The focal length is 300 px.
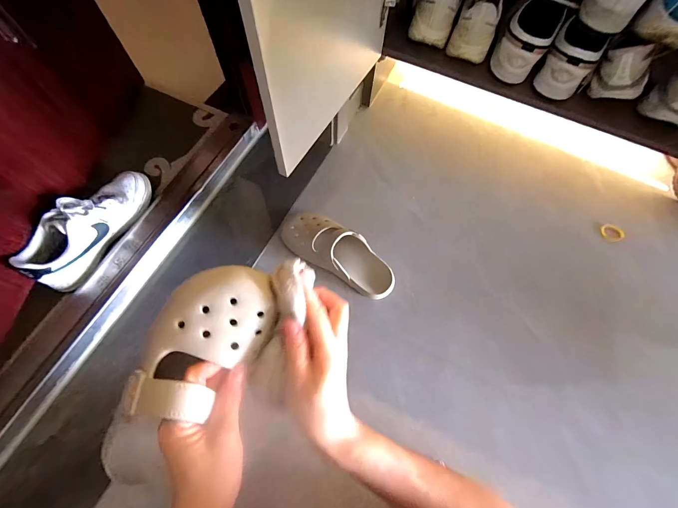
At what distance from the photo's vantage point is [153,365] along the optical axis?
0.870ft

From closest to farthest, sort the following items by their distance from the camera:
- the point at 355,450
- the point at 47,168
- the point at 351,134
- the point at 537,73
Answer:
the point at 355,450, the point at 47,168, the point at 537,73, the point at 351,134

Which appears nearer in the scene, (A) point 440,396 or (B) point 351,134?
(A) point 440,396

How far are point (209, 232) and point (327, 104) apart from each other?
1.249 ft

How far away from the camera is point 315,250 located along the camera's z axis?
59.5cm

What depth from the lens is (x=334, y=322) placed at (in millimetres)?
309

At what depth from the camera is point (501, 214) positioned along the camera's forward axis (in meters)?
0.739

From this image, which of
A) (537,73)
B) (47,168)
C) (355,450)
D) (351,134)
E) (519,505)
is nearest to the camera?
(355,450)

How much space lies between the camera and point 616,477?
0.529 meters

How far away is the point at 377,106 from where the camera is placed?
0.828 meters

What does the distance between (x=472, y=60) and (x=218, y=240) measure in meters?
0.678

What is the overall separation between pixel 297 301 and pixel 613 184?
0.898m

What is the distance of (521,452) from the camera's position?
1.764 feet

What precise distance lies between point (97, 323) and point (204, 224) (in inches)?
10.79

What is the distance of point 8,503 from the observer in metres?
0.482

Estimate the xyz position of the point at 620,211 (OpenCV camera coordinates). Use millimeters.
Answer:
(684, -102, 729)

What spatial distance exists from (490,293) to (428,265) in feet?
0.464

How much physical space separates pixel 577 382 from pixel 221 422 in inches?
25.79

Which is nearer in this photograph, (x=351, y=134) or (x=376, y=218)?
(x=376, y=218)

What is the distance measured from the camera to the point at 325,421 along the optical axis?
26.6 centimetres

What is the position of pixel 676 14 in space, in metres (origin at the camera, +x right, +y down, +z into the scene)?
(0.520, -0.370, 0.463)

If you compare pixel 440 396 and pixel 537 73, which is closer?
pixel 440 396

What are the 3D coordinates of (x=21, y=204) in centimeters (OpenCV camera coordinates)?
(-55.5, -8.6, 52.6)
